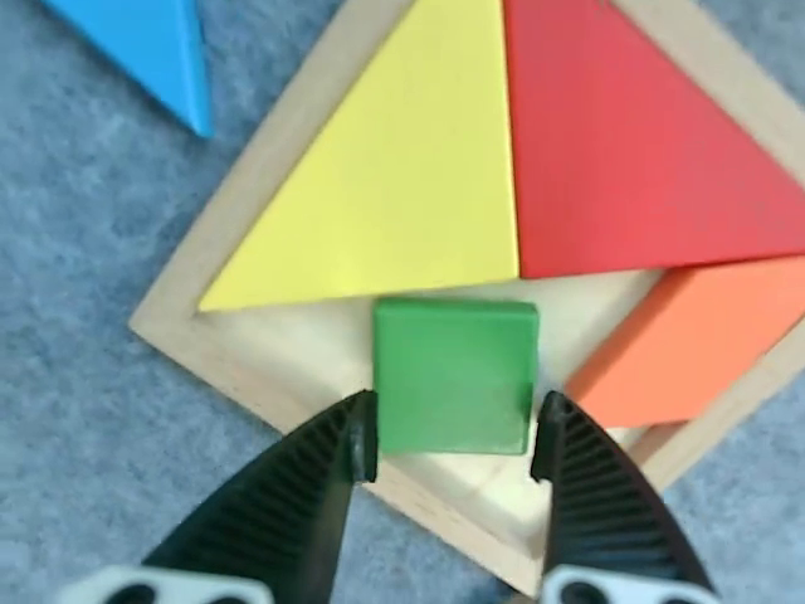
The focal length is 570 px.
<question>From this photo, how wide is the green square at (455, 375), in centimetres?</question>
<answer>3.6 cm</answer>
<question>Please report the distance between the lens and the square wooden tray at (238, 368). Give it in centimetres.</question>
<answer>12.6 cm</answer>
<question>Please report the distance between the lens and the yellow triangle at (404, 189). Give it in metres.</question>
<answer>0.112 m</answer>
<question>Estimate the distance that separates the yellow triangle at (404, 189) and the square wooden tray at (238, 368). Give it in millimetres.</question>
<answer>54 mm</answer>
